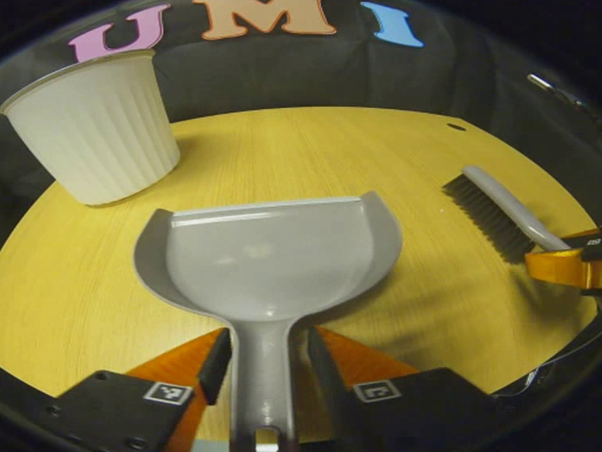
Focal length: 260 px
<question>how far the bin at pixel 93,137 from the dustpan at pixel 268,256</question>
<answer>22.3 cm or so.</answer>
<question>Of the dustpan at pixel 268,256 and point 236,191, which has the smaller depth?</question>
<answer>The dustpan at pixel 268,256 sits closer.</answer>
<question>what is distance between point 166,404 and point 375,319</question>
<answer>About 12.9 cm.</answer>
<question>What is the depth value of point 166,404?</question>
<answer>It's roughly 5.0 cm from the lens.</answer>
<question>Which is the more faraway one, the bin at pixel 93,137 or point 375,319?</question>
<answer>The bin at pixel 93,137 lies farther out.</answer>
